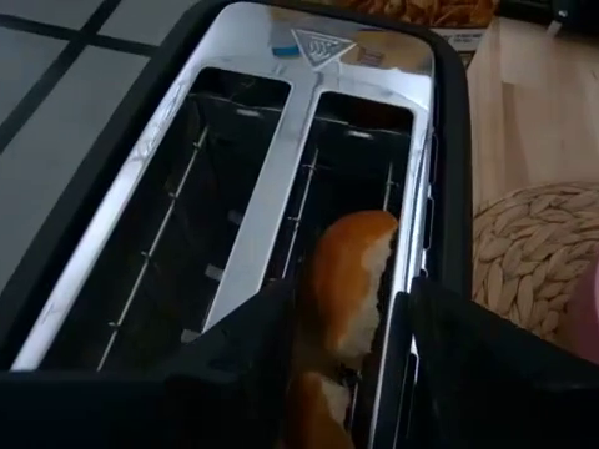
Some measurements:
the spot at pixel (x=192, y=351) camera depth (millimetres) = 66
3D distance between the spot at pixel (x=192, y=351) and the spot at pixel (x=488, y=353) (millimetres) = 49
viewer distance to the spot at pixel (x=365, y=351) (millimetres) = 111
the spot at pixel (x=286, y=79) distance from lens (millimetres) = 139
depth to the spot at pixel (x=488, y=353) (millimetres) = 66
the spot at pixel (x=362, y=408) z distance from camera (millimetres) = 105
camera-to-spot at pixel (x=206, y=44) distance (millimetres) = 146
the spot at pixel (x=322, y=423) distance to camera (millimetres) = 100
